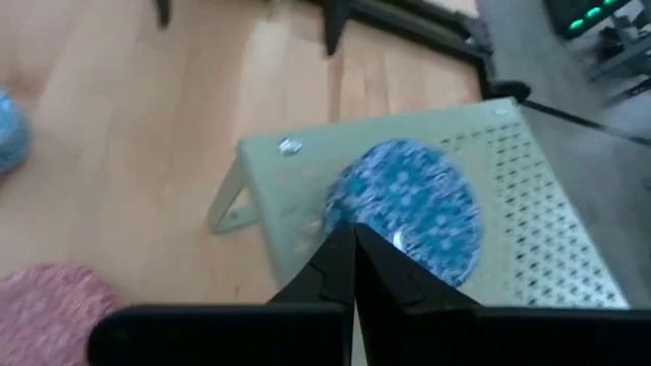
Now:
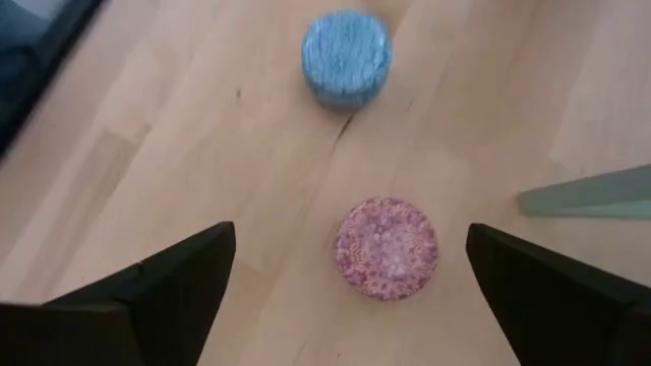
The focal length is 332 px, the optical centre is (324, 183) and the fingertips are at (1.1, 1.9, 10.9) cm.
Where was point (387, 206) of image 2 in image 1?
[33, 277]
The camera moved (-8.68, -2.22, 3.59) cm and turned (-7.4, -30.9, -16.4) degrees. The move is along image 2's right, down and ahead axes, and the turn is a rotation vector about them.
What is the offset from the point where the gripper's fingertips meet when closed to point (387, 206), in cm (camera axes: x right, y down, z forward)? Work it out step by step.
Match in image 1: (33, 277)
Lens distortion: small
Corrected for the turn = (33, 277) rotated by (7.4, 30.9, 16.4) degrees = (259, 173)
Disparity in x = 259 - 387 = -128 px
Pixels from centre = 259 - 324 = -65 px
Depth = (focal length * move right - pixels from centre * move ahead) / disparity = (332 * (-8.68) - (-65) * 3.59) / (-128) = (-2881.76 - (-233.35)) / (-128) = -2648.41 / (-128) = 20.7 cm
Right of the camera = (x - centre x) * depth / focal length = (387 - 324) * 20.7 / 332 = 3.9 cm
Down from the camera = (y - centre y) * depth / focal length = (206 - 183) * 20.7 / 332 = 1.4 cm
Offset = (right, down, depth) - fingertips = (3.9, 1.4, 20.7) - (1.1, 1.9, 10.9) = (2.8, -0.5, 9.8) cm
Between the fingers? no
